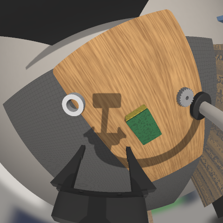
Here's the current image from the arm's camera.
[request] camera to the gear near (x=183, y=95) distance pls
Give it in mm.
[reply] The depth is 222 mm.
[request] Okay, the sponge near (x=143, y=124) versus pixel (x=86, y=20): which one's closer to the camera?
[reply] That would be the sponge near (x=143, y=124).
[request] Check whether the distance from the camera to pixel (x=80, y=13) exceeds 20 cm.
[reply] yep
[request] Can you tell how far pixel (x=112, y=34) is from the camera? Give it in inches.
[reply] It's about 7.3 in away.
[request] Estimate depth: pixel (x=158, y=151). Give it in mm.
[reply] Estimated at 321 mm.
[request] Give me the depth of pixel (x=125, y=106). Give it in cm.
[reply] I'd estimate 25.4 cm.
